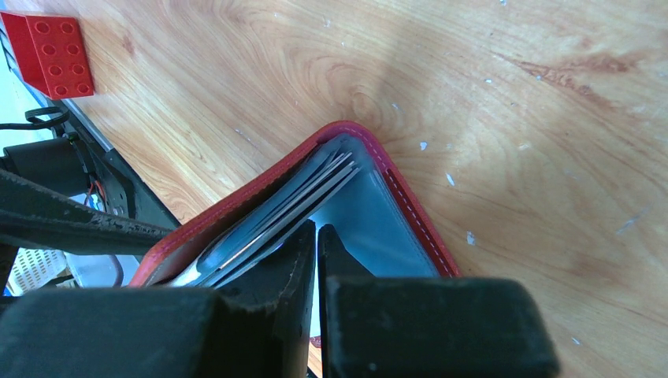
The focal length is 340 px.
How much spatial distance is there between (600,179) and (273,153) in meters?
0.127

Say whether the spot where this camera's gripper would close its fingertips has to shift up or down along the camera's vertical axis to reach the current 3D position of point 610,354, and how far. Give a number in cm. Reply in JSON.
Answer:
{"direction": "down", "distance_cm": 3.0}

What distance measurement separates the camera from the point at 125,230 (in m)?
0.127

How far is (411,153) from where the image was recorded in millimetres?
117

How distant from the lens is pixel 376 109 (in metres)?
0.121

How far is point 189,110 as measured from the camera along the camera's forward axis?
20.7 cm

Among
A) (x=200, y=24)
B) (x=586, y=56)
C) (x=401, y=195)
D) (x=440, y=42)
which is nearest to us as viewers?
(x=586, y=56)

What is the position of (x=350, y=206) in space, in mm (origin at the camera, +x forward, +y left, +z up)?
(133, -8, -8)

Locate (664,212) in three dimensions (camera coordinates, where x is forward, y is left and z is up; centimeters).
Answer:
(7.8, -7.8, -0.6)

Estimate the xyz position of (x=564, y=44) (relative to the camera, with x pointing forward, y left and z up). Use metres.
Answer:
(0.081, -0.057, 0.035)

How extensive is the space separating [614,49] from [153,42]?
0.229 meters

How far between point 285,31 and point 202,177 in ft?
0.402

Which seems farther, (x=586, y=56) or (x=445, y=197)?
(x=445, y=197)

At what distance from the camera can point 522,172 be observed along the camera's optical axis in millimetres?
96

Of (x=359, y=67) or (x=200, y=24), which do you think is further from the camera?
(x=200, y=24)

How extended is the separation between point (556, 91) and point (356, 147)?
0.203ft

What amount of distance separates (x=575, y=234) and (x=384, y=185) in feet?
0.190

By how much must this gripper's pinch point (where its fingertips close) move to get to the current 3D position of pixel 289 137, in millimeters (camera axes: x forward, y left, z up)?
(6, 13, 41)

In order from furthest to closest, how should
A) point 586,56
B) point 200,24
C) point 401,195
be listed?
point 200,24 → point 401,195 → point 586,56

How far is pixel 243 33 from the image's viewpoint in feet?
0.502

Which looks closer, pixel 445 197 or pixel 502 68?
pixel 502 68

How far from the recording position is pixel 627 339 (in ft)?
0.301

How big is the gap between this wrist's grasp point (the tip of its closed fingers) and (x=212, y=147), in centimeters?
9.4

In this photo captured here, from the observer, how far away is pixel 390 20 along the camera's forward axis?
0.351 feet

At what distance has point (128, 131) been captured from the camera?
0.939ft

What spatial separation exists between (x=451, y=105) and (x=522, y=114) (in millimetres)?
20

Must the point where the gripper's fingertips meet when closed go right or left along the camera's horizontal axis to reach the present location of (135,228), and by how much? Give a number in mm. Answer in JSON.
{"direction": "left", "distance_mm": 69}
